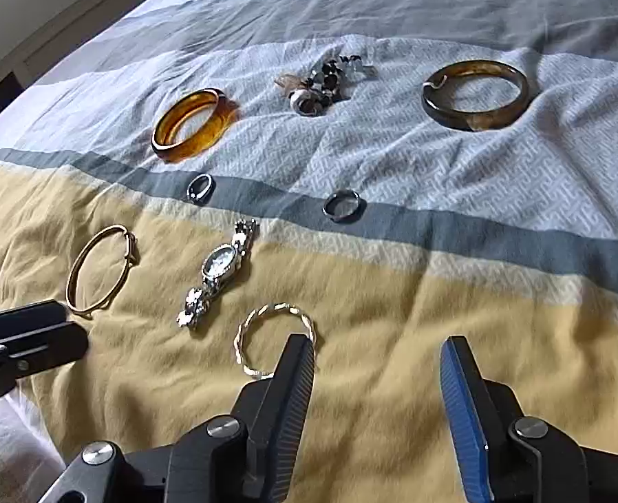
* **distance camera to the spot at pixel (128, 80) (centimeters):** 47.8
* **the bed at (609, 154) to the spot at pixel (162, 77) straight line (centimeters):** 43.1
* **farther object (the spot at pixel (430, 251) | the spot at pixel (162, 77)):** spot at pixel (162, 77)
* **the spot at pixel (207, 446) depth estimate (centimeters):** 7.5
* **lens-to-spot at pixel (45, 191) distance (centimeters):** 36.1
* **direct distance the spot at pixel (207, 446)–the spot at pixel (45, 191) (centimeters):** 38.7
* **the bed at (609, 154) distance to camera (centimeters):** 18.5
